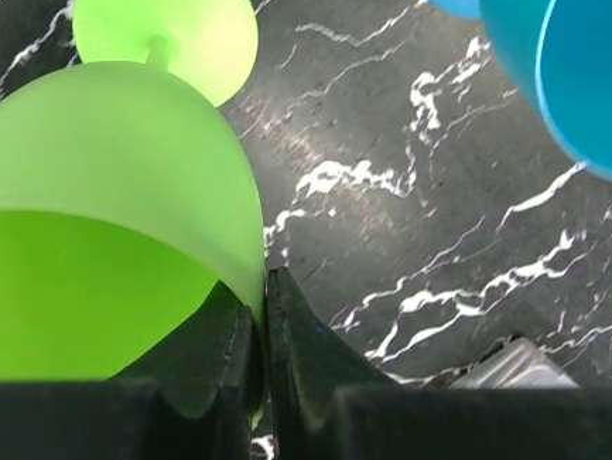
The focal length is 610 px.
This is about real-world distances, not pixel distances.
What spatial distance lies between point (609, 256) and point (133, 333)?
31.7cm

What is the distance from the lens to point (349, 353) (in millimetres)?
92

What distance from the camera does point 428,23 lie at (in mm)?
300

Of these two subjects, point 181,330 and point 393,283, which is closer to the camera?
point 181,330

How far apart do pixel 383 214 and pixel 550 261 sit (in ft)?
0.358

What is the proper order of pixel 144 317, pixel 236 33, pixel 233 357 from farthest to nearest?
pixel 236 33 → pixel 144 317 → pixel 233 357

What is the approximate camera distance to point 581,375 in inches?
16.77

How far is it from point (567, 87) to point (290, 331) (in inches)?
5.64

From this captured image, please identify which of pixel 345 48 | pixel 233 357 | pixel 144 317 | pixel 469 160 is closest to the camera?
pixel 233 357

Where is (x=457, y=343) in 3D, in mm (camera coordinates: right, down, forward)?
(98, 74, 410)

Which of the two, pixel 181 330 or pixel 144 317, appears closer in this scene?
pixel 181 330

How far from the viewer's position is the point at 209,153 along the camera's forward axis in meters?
0.133

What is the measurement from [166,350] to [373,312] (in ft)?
1.020

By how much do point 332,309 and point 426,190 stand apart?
98 millimetres

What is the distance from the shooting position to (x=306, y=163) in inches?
13.23

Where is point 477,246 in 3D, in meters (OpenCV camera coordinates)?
(0.101, 0.010, 0.371)

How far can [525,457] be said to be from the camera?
0.032 metres

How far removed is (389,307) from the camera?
392mm

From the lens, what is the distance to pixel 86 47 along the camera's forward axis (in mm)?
240

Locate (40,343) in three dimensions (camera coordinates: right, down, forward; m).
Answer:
(-0.067, 0.028, 0.151)

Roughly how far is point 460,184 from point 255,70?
13.2 cm

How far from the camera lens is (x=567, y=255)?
37.8 centimetres

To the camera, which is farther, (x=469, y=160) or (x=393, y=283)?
(x=393, y=283)
